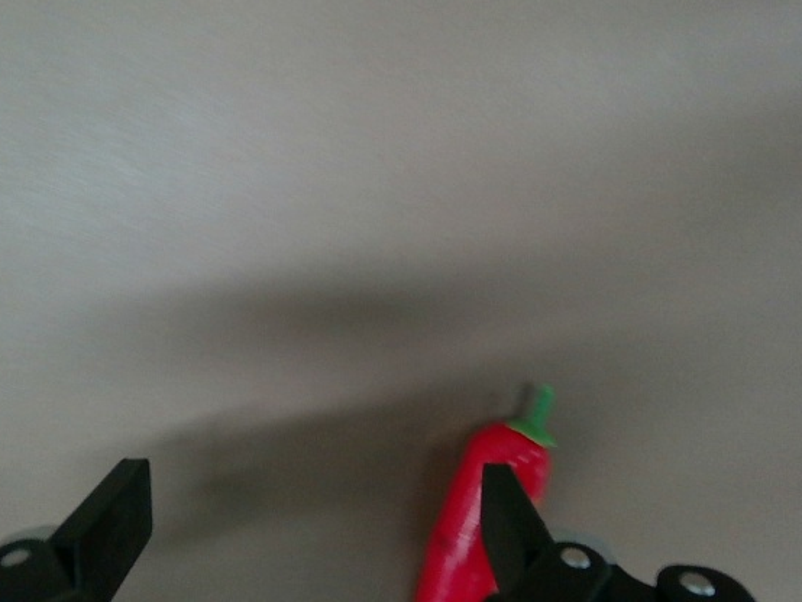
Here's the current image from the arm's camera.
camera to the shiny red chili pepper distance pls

0.207 m

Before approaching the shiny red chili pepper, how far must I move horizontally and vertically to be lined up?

Right: 0.049 m, down: 0.057 m

